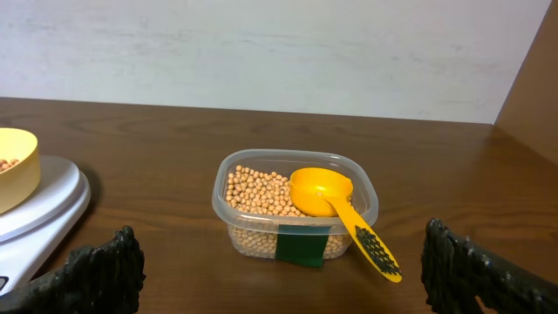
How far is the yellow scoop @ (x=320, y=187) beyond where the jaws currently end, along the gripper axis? 7in
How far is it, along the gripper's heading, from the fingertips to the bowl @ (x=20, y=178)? 6in
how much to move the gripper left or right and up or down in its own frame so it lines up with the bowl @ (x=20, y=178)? left 9in / down 2in
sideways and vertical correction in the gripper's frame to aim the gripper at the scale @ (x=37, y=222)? left 9in / down 4in
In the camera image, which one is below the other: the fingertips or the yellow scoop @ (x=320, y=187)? the fingertips
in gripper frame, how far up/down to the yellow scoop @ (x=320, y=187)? down 3in
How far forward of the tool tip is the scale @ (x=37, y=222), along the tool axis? 6in
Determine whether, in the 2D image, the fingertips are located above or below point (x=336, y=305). above
